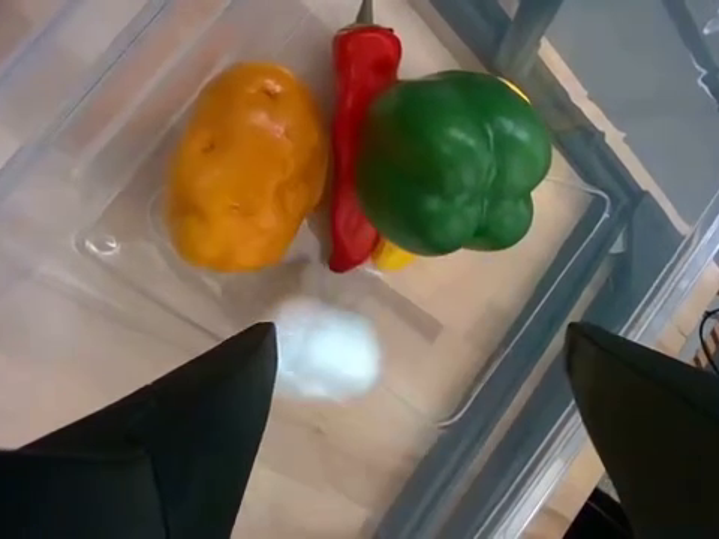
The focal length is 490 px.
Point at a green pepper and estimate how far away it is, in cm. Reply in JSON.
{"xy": [454, 148], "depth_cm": 17.6}
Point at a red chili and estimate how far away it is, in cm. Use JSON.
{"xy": [367, 50], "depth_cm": 22.6}
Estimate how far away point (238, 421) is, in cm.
8.5
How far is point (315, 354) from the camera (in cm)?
28.5
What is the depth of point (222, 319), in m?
0.258
